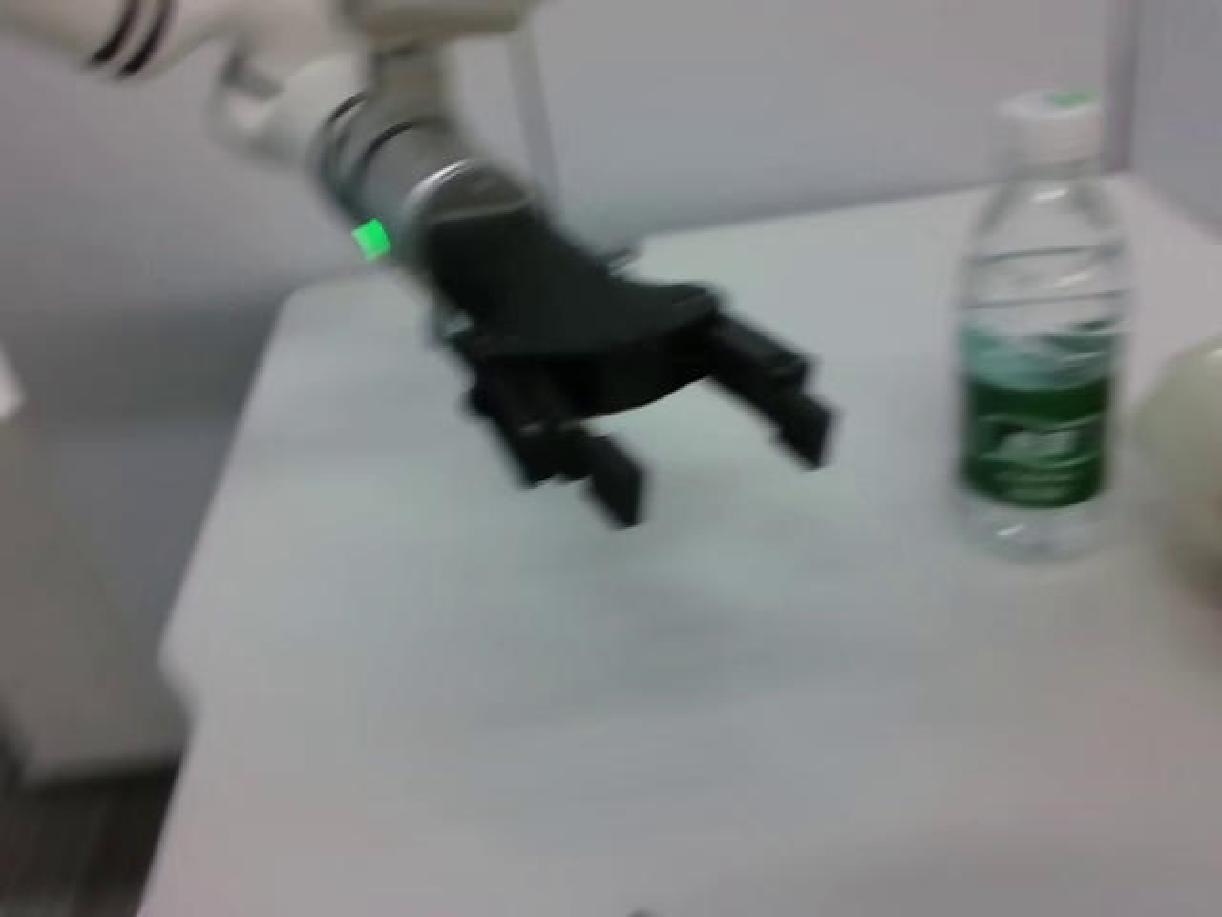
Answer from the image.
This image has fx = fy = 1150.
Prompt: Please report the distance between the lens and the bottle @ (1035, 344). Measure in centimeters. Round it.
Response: About 41 cm

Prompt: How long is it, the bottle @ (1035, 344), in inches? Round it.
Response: About 7 in

